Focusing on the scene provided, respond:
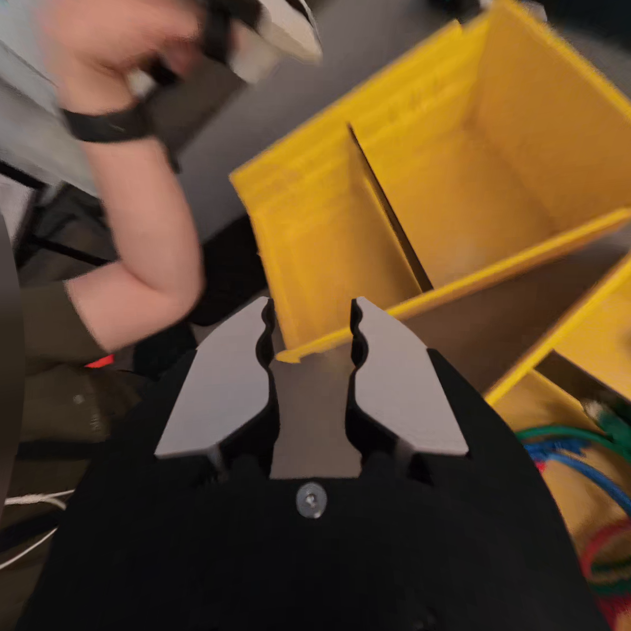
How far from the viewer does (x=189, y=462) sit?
2.38 inches

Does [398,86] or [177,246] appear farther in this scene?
[177,246]

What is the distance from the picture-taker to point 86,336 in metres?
0.30

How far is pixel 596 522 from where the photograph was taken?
0.657 ft

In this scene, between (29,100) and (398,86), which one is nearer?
(398,86)

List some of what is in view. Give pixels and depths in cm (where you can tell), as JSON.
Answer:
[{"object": "dark wristband", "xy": [109, 126], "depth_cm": 21.7}, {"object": "ethernet cords", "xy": [588, 470]}]

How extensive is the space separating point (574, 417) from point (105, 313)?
1.561 feet

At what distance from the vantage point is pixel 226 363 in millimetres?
88

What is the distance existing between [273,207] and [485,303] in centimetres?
26.4

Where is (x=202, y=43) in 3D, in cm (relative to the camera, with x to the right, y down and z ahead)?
(-7.9, -19.2, 18.7)

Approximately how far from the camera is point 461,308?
0.27 metres

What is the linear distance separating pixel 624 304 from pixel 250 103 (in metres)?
0.57

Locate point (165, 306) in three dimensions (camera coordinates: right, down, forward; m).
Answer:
(-0.194, -0.012, 0.342)

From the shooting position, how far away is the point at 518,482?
0.06m

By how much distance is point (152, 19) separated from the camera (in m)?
0.18

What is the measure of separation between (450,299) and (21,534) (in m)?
0.46

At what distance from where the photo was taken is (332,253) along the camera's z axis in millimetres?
336
